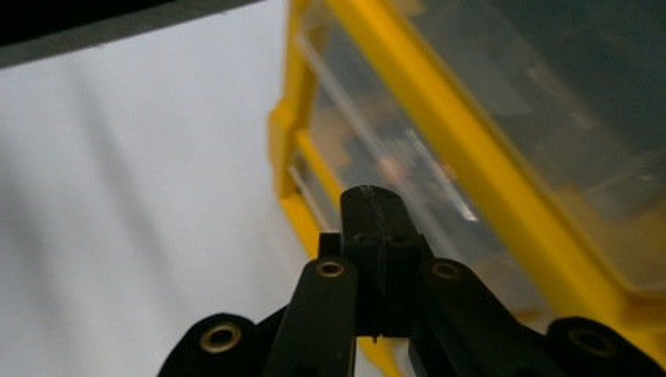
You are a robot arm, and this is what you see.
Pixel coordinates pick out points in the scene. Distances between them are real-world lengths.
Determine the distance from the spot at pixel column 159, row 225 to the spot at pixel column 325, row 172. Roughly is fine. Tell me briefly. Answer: approx 17 cm
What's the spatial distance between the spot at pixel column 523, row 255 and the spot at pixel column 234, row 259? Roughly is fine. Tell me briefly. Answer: Around 23 cm.
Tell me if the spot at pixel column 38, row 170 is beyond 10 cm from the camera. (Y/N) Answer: Y
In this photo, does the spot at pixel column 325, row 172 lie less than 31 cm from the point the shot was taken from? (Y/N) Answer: Y
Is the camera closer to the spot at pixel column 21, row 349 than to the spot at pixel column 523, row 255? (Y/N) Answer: N
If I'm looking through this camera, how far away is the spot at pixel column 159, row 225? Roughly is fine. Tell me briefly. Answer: I'd say 27 cm.
